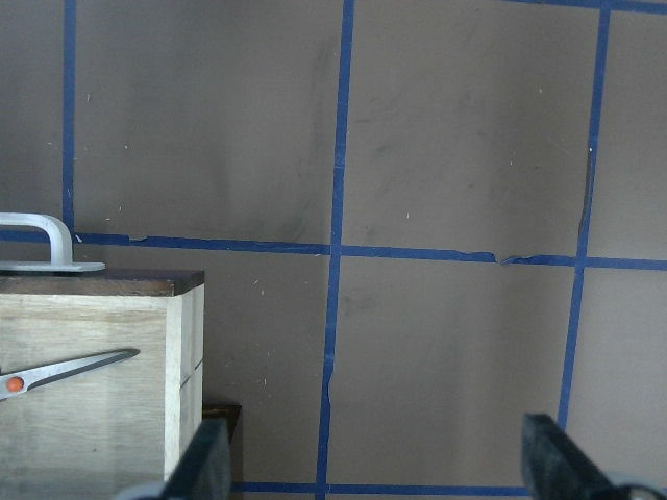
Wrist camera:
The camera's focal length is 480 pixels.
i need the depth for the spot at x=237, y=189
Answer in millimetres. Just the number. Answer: 441
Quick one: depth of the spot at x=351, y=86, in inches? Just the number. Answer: 17.1
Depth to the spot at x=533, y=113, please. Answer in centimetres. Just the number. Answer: 44.6
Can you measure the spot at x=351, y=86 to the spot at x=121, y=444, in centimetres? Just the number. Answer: 34.1
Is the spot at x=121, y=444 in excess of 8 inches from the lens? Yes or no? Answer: Yes.
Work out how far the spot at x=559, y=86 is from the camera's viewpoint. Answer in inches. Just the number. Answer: 17.5
